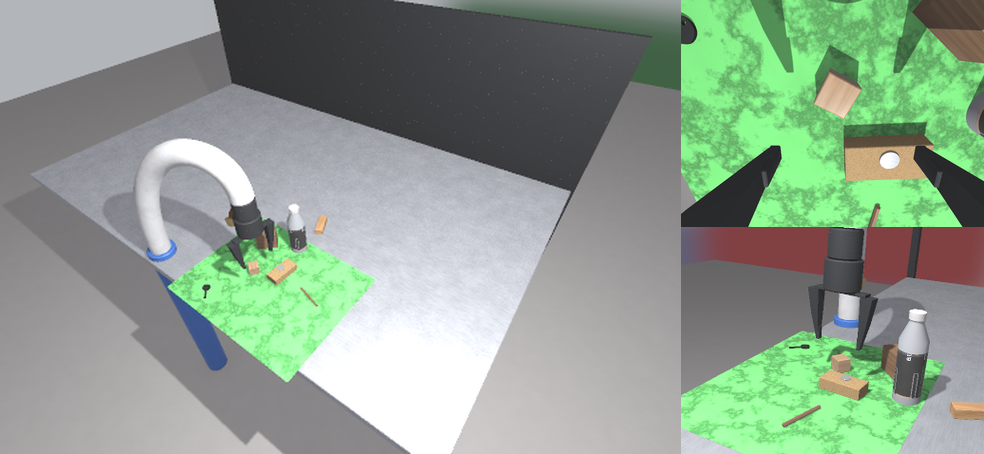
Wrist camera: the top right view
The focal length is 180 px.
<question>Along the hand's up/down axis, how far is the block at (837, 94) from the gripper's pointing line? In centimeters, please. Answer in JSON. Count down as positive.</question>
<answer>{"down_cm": -3.1}</answer>
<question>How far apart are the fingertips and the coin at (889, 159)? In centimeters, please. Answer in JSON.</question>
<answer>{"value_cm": 7.6}</answer>
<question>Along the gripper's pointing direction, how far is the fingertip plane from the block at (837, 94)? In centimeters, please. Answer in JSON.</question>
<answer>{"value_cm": 4.1}</answer>
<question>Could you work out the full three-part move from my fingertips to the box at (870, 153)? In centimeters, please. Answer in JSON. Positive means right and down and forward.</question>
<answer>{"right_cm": 2.8, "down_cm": 3.2, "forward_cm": 4.9}</answer>
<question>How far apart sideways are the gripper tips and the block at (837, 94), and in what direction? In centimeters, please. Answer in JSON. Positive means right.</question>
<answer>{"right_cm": -0.6}</answer>
